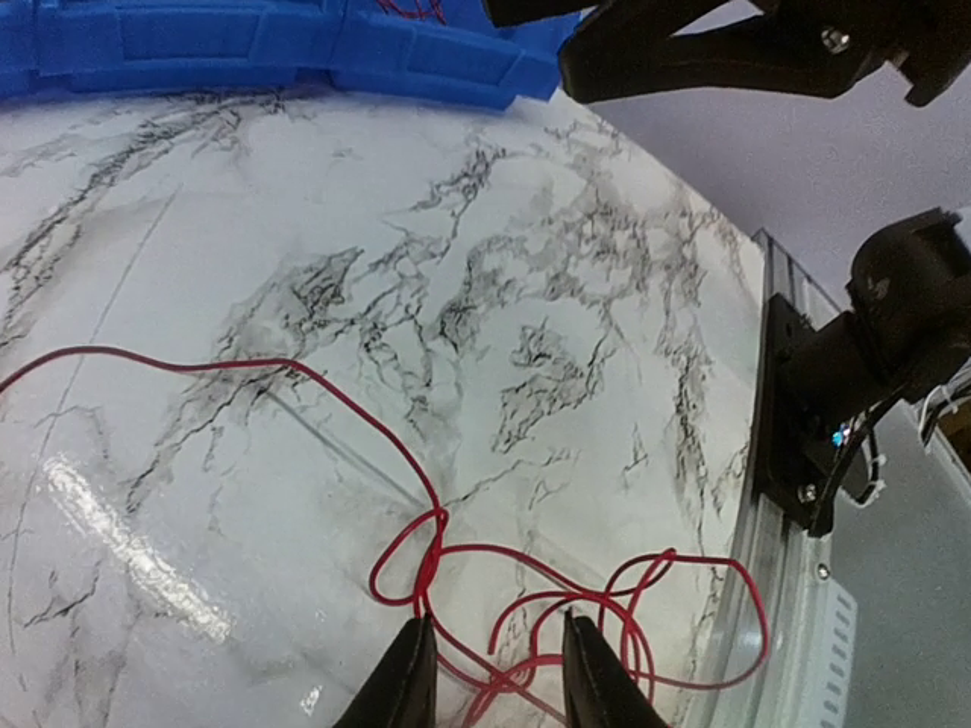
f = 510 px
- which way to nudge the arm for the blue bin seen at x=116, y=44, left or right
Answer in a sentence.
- Relative to my fingers, the blue bin seen at x=116, y=44 is on my left.
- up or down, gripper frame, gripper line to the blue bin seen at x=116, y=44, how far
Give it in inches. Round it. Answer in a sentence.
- In the tool frame, the blue bin seen at x=116, y=44's up/down displacement from the approach line is 6 inches up.
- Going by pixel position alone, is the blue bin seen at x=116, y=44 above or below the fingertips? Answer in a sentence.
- The blue bin seen at x=116, y=44 appears above the fingertips in the photo.
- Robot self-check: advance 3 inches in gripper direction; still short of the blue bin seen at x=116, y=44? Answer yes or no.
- yes
